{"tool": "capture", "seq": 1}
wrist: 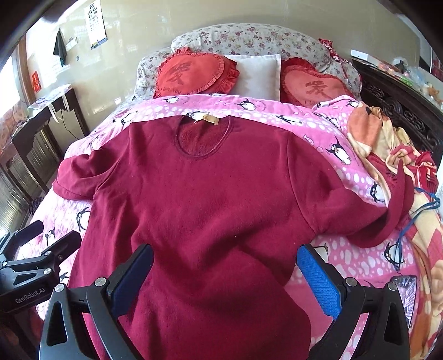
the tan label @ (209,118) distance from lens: 0.303 m
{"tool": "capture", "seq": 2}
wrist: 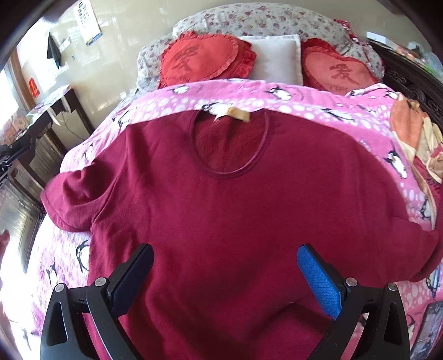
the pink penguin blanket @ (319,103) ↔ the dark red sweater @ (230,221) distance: 0.263 m
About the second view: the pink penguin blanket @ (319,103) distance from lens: 0.238 m
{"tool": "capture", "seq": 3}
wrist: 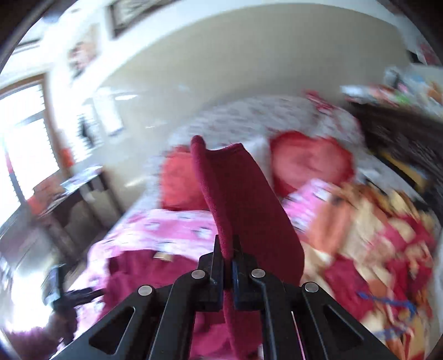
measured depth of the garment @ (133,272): 0.398 m
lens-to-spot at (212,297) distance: 0.068 m
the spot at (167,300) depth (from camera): 0.065 m
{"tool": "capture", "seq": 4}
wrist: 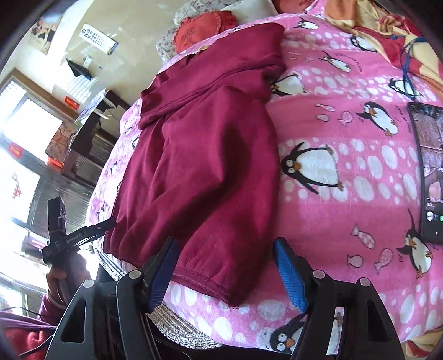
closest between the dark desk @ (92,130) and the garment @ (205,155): The garment
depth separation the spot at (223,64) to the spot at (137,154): 0.105 m
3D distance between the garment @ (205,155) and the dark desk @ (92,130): 1.760 m
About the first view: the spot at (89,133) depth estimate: 1.354 m
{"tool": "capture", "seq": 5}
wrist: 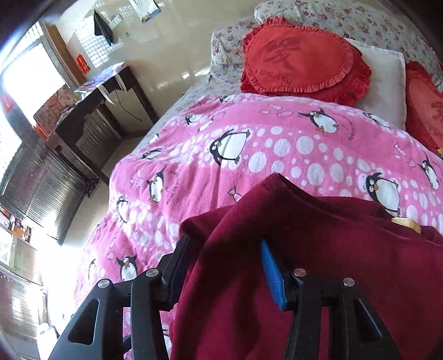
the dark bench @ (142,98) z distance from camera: 1.296 m
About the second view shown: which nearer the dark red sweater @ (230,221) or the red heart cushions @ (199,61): The dark red sweater
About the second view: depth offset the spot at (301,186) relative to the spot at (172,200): -0.036 m
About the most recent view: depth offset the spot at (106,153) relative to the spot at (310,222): 1.706 m
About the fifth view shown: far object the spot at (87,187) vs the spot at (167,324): The spot at (87,187)
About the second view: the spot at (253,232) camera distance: 0.160 m
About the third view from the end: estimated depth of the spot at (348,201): 0.314 m
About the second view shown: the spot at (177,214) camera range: 0.191 m
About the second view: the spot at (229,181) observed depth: 0.186 m
